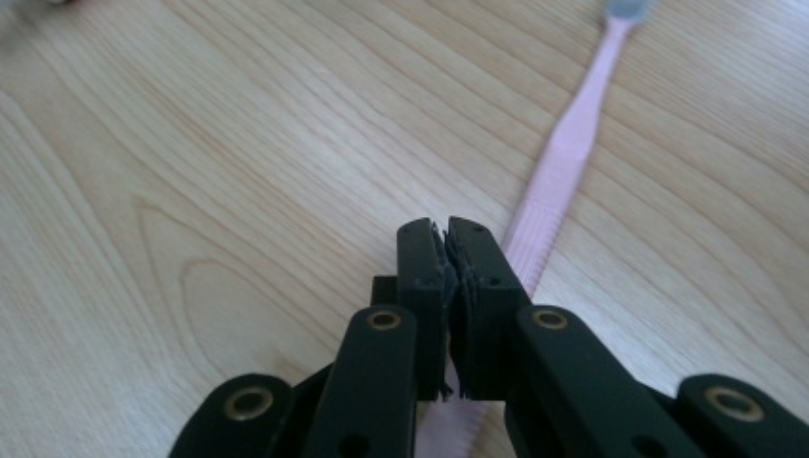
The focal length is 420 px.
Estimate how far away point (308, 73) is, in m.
0.146
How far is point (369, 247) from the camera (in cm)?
12.2
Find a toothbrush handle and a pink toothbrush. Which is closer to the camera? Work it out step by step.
Toothbrush handle: at (537, 220), depth ≈ 12.0 cm
Pink toothbrush: at (453, 418), depth ≈ 8.6 cm
Compare the depths: 8.6 < 12.0
Closer to the camera: pink toothbrush
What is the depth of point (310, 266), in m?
0.121
